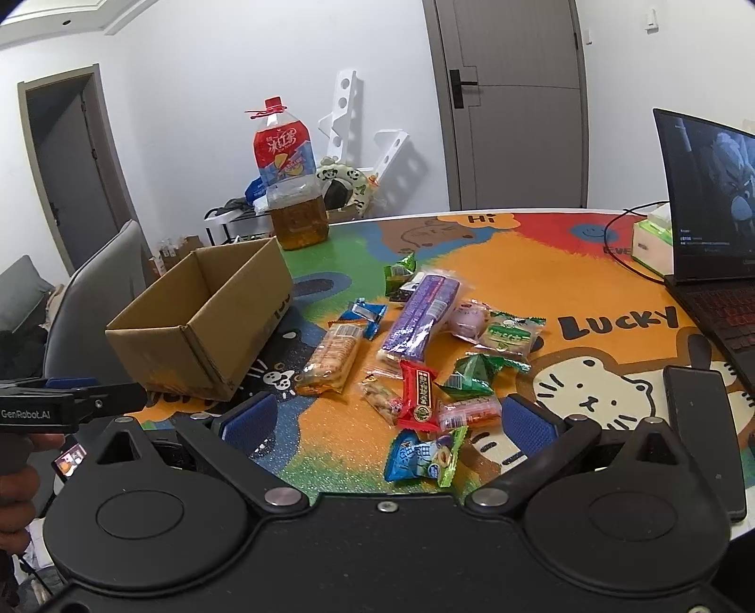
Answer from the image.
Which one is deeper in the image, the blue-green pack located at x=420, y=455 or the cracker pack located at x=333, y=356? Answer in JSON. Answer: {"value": "cracker pack"}
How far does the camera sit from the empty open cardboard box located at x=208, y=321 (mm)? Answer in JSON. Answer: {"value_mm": 297}
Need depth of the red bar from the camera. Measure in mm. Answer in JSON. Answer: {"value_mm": 272}
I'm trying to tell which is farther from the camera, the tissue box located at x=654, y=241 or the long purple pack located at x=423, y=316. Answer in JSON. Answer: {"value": "tissue box"}
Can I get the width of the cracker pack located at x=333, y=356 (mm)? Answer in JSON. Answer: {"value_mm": 41}
